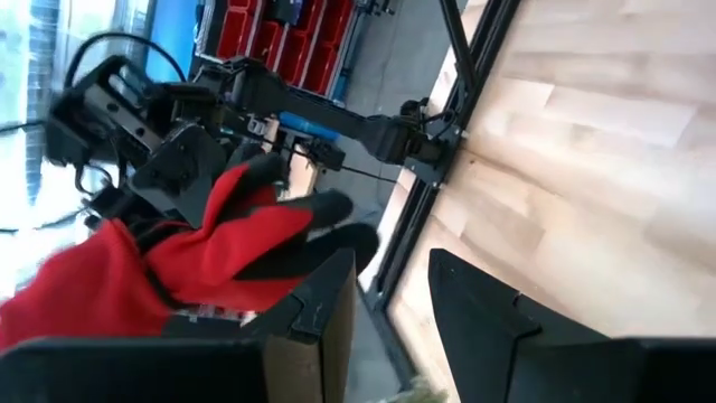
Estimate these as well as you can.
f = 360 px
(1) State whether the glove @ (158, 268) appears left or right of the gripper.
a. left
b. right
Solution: a
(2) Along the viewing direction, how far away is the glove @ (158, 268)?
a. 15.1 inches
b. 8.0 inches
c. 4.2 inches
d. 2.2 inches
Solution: b
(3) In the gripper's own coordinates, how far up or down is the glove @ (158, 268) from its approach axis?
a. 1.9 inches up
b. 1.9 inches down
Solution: b
